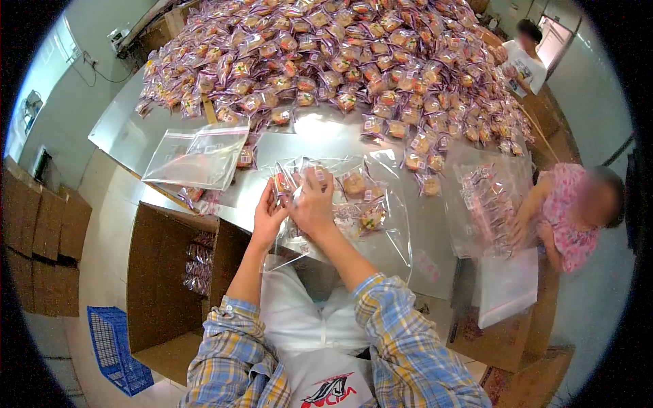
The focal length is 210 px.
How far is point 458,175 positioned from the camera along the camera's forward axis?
594 mm

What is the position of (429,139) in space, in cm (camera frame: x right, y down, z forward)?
(33.8, -19.7, 58.0)

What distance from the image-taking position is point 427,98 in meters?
0.59

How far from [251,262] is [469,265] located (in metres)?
0.58

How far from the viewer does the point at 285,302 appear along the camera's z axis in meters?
0.49

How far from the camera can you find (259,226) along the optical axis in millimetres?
427

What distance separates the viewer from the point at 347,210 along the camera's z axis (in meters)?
0.53

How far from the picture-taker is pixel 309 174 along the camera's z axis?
47.1cm

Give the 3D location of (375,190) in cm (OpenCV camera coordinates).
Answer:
(13.3, -3.0, 51.3)

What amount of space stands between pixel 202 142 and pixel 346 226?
0.50 metres

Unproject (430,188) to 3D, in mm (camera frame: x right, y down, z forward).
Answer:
(309, -38, 539)

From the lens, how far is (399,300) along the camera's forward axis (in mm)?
300

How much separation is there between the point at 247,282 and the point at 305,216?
0.18 meters

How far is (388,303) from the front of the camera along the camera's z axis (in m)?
0.30

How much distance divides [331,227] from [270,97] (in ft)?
1.48

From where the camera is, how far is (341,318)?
502mm
